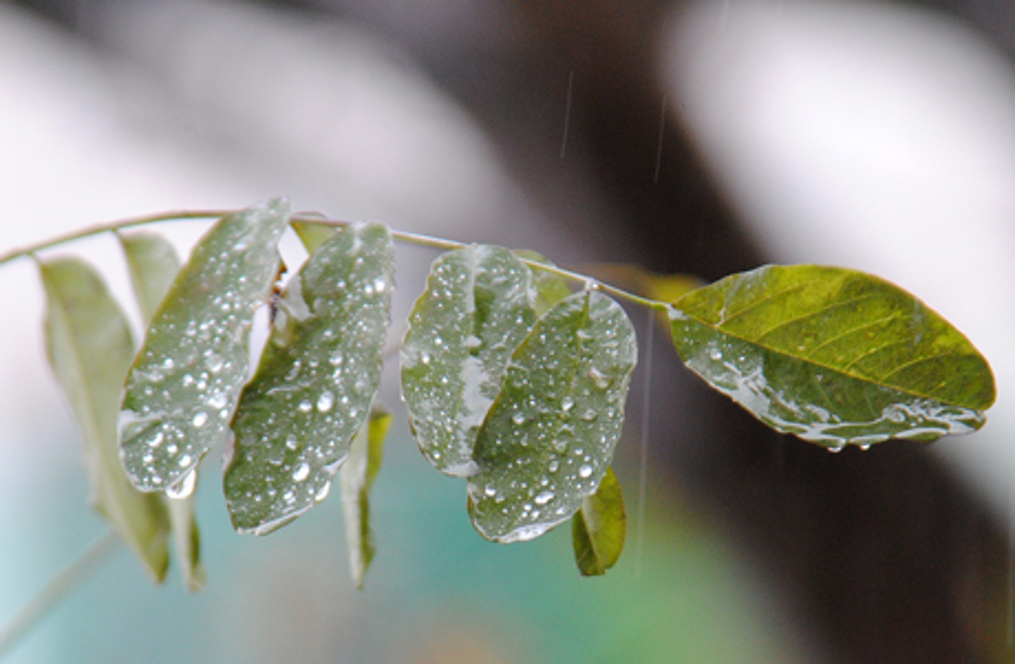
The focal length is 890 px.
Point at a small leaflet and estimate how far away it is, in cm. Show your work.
Location: (148, 298)
Opposite edges: (144, 232), (193, 590)
Apparent size = sqrt((193 - 144)^2 + (590 - 232)^2) = 361 px
Real size: about 4.1 cm
Distance = focal length * real size / apparent size = 890 * 4.1 / 361 = 10.1 cm
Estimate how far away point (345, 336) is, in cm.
6.8
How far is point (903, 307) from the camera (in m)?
0.07
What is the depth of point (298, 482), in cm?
6.5
